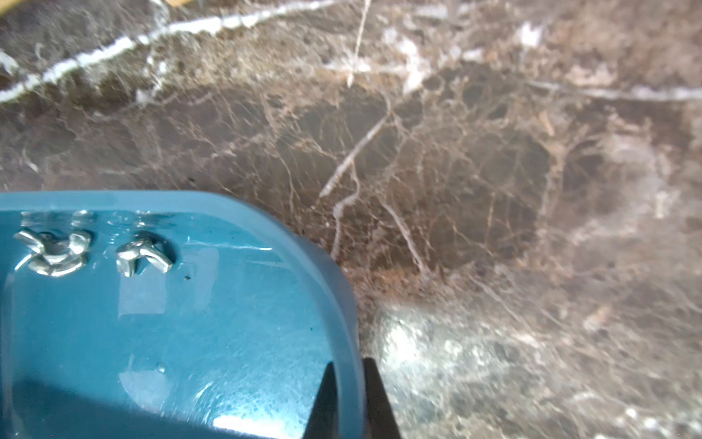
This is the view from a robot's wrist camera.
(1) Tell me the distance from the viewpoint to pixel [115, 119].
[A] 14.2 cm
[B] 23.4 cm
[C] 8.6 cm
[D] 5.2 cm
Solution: A
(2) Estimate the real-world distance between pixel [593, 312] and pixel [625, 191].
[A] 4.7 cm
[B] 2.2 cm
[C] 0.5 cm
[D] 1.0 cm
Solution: A
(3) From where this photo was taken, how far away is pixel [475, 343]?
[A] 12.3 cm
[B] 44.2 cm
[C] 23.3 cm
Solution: A
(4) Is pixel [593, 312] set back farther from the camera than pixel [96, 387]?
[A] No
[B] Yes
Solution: A
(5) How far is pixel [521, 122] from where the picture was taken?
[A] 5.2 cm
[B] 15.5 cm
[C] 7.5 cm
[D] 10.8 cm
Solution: D
